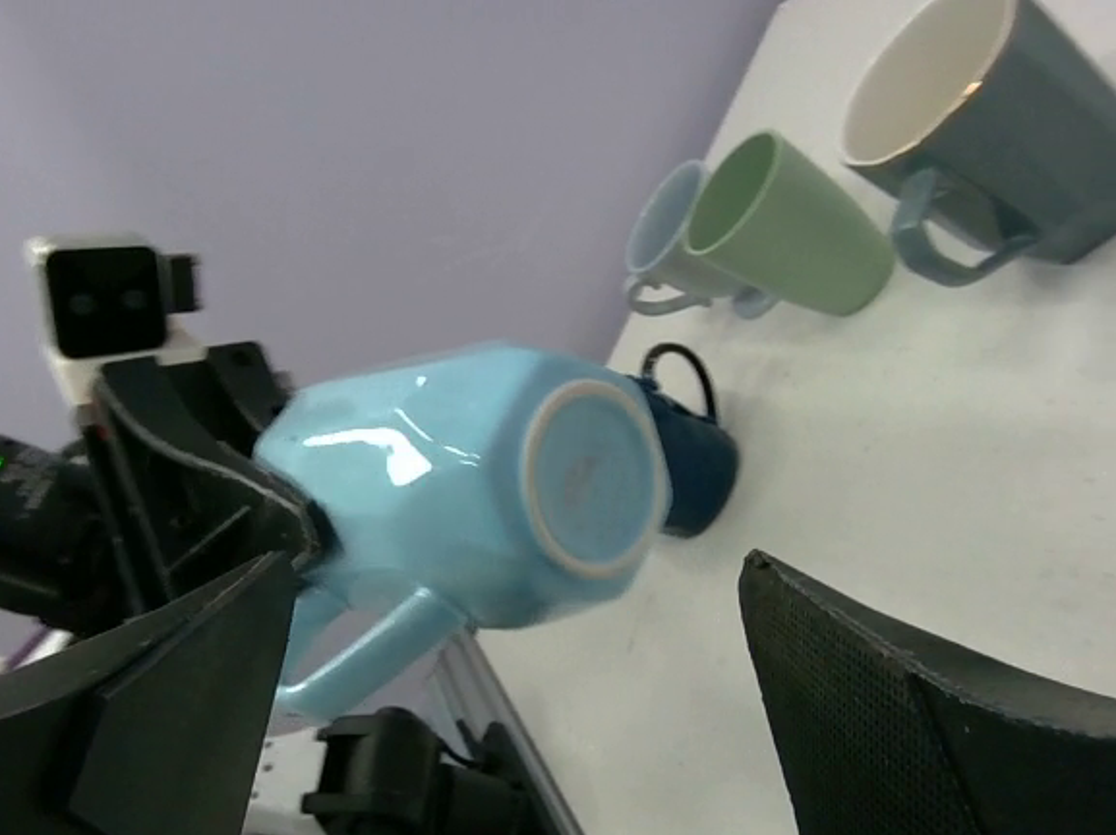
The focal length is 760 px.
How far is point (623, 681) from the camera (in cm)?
52.0
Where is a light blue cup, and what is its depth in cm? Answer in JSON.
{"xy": [488, 480], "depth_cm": 16.8}
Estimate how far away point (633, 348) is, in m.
0.72
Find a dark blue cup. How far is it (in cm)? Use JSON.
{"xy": [703, 455], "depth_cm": 48.3}
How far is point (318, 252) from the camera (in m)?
0.71
